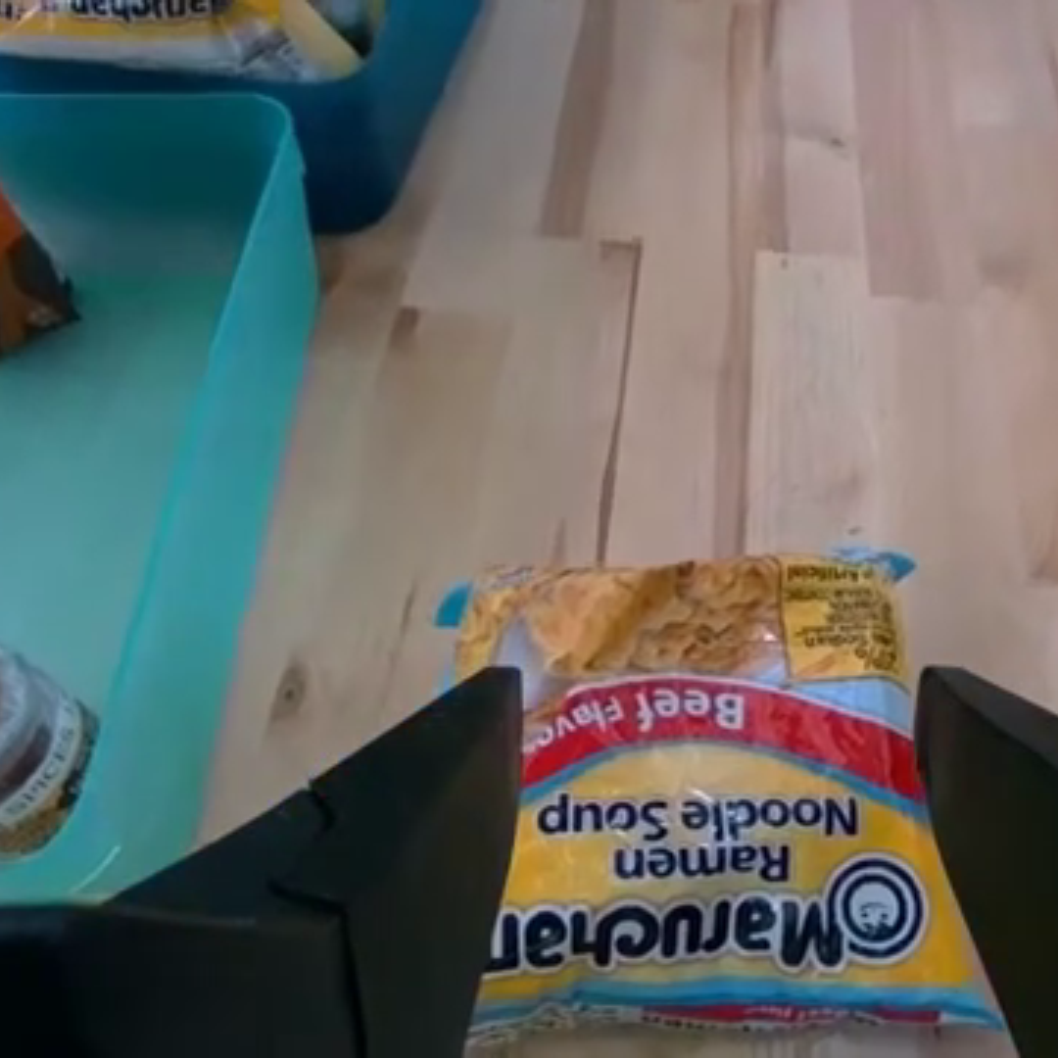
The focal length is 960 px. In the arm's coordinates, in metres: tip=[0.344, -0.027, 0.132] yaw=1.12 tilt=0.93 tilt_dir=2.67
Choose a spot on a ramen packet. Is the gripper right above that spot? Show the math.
Ramen packet: at (727, 900)
Where the gripper would land: (681, 908)
Offset right in the image ≈ 0.010 m
Offset up in the image ≈ 0.002 m
Image right, in the arm's axes = (cos(yaw), sin(yaw)) = (cos(1.12), sin(1.12)) = (0.436, 0.900)
Image up, in the arm's axes = (-sin(yaw), cos(yaw)) = (-0.900, 0.436)
Move = offset right × image right + offset up × image up = 0.010 × (0.436, 0.900) + 0.002 × (-0.900, 0.436) = (0.003, 0.010) m
Target = tip + move = (0.344, -0.027) + (0.003, 0.010) = (0.347, -0.017) m
Length of the move = √(0.003² + 0.010²) = 0.010 m
Lined up (within 0.02 m)? 0.010 < 0.02, so yes
